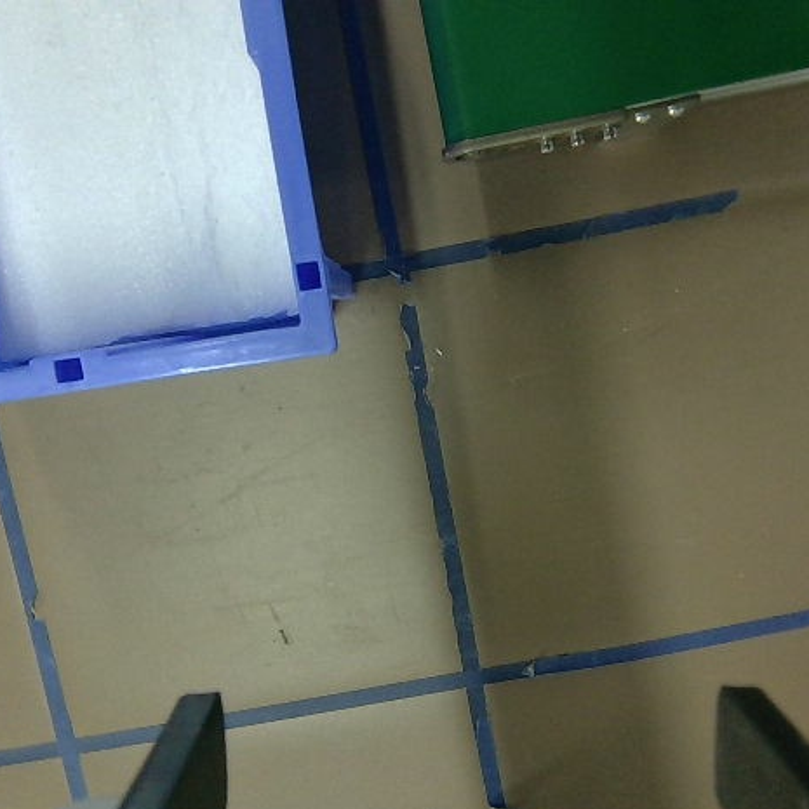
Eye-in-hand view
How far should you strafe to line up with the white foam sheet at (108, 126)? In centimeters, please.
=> 15.8 centimeters to the left.
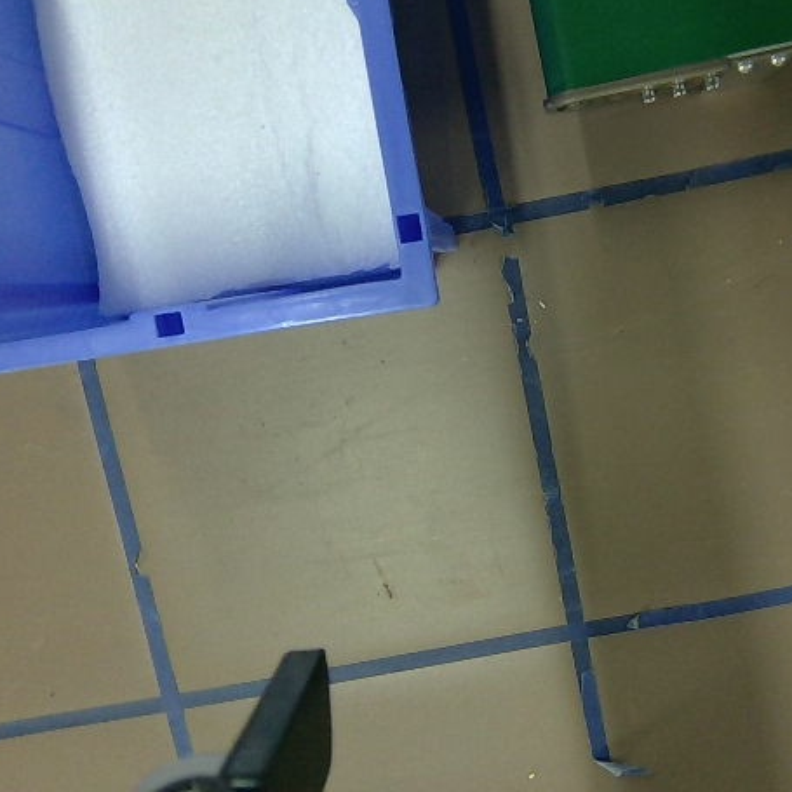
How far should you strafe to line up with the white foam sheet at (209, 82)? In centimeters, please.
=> 15.9 centimeters to the left.
